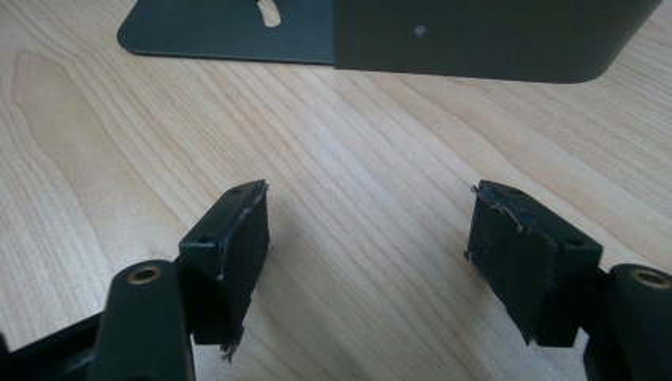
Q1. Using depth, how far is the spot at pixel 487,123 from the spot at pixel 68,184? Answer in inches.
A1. They're about 6.0 inches apart.

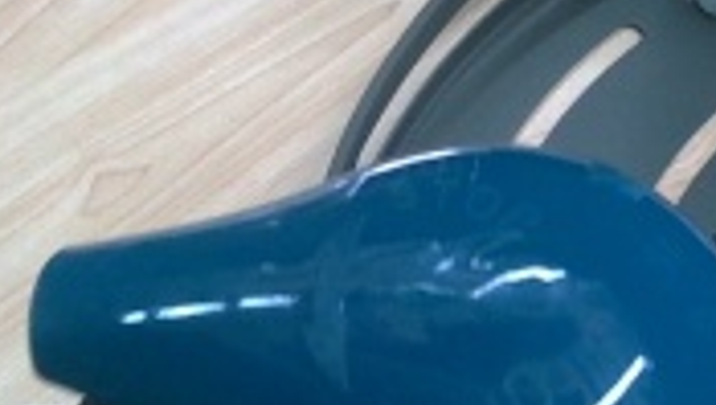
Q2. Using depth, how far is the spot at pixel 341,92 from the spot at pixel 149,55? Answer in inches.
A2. They're about 2.3 inches apart.

